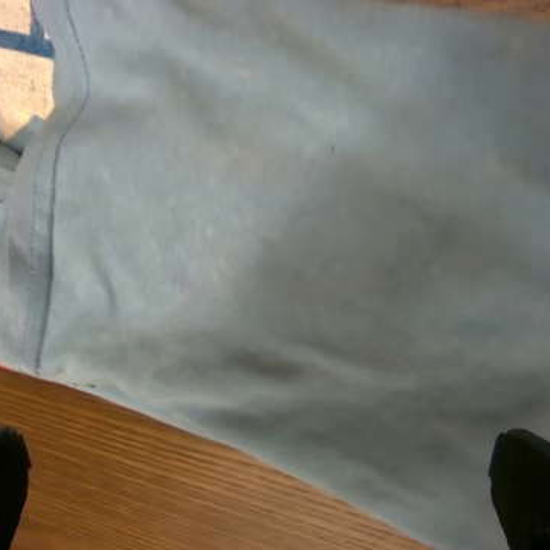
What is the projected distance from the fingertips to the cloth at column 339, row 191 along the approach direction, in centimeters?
Still 10.8 cm.
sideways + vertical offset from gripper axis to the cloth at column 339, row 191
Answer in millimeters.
Move the gripper 30 mm to the right and 22 mm up.
